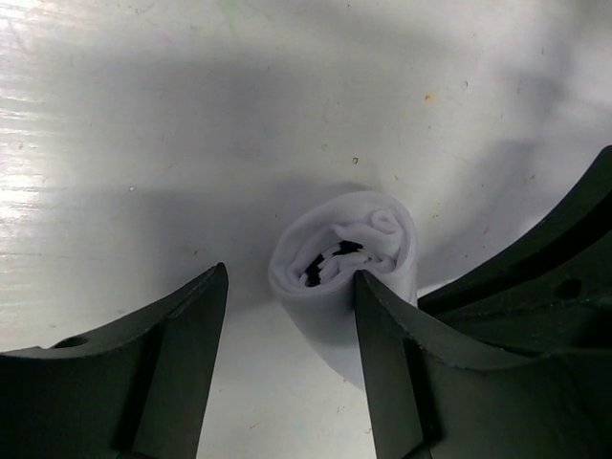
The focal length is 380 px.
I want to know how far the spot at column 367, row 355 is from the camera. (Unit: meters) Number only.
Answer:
0.118
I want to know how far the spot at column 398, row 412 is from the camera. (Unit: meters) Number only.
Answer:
0.080
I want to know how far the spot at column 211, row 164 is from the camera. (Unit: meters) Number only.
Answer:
0.133
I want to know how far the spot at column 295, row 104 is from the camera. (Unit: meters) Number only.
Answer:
0.138
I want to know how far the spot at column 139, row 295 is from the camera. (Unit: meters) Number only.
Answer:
0.141
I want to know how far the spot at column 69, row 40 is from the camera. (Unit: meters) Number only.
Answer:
0.103
